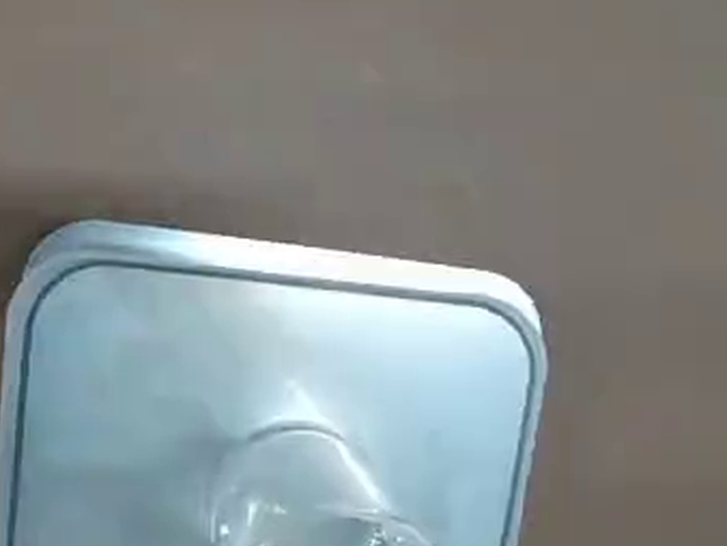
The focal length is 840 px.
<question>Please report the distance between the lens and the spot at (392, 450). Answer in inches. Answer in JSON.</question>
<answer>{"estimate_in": 8.8}</answer>
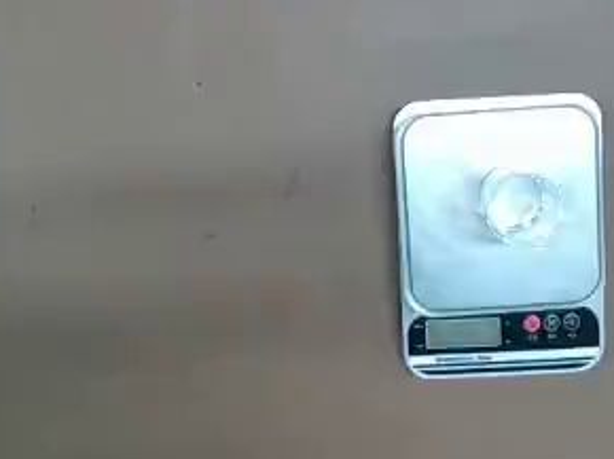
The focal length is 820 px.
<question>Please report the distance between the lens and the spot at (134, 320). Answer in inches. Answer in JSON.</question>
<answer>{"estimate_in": 24.8}</answer>
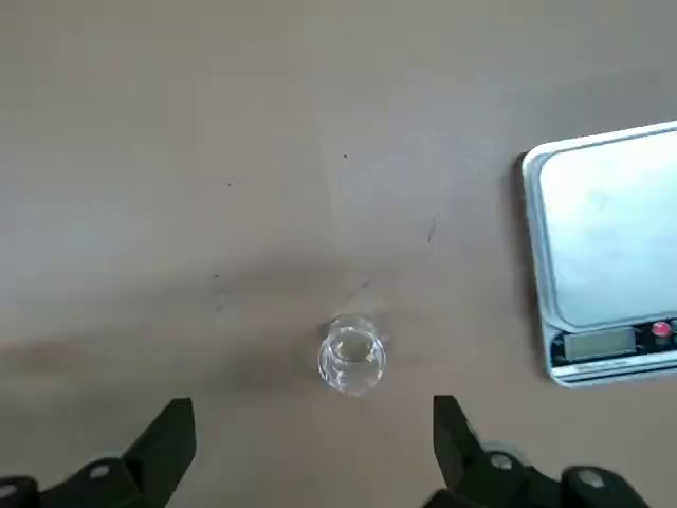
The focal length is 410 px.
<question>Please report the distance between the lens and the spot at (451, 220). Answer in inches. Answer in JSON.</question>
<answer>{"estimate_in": 13.8}</answer>
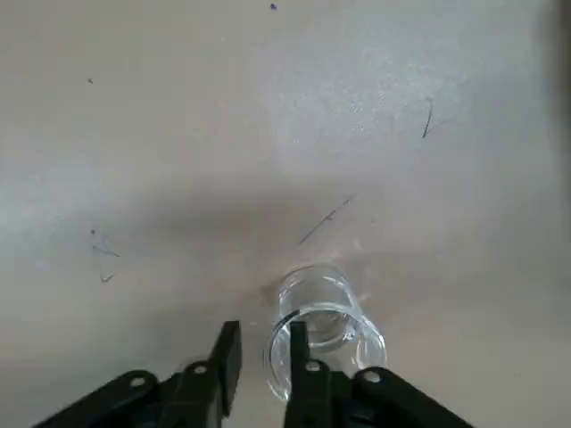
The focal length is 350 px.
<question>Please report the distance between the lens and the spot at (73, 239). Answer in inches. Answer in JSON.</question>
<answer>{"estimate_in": 7.7}</answer>
